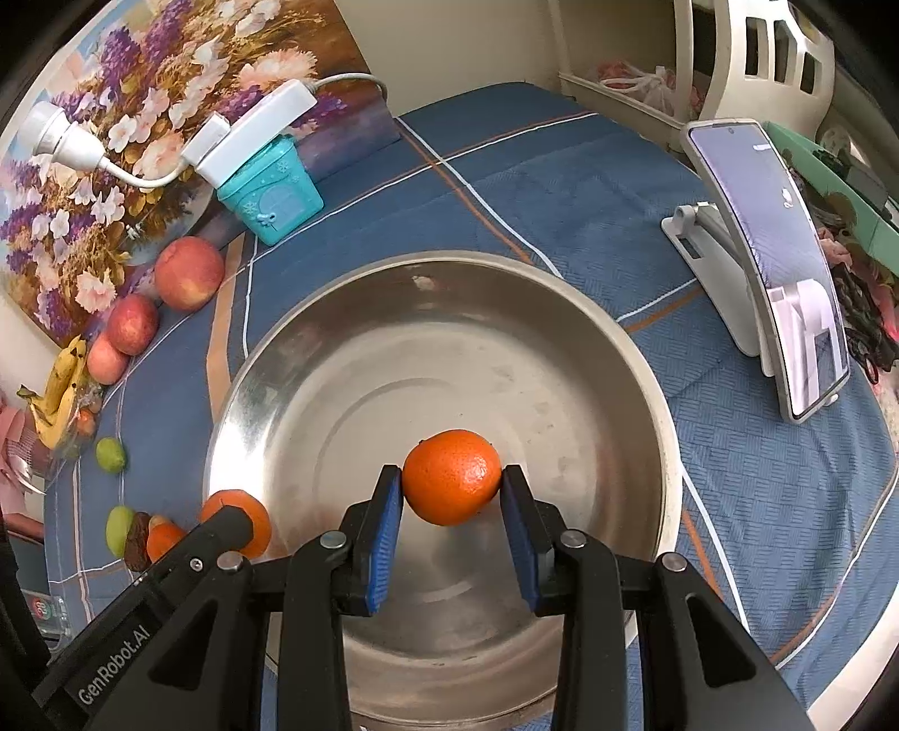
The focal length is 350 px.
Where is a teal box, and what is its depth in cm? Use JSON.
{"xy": [273, 194], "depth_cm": 24.2}
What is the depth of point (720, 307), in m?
0.151
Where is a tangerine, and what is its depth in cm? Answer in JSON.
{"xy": [450, 475], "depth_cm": 10.6}
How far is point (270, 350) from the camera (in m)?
0.184
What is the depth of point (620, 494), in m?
0.128
